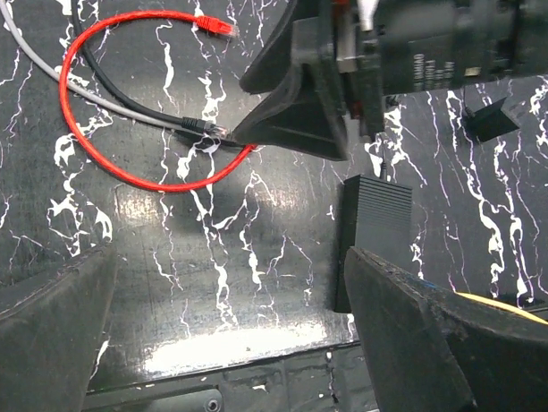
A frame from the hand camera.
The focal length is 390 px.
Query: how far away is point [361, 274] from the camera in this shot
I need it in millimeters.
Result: 135
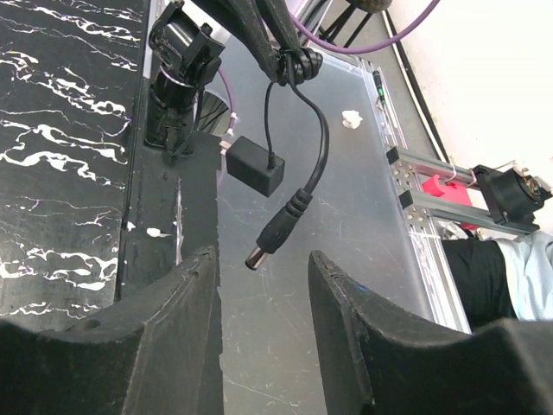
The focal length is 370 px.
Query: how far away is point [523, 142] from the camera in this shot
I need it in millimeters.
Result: 2114
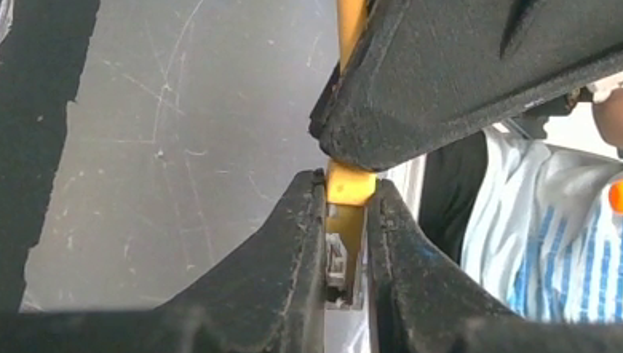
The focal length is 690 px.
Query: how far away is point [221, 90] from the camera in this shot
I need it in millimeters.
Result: 493
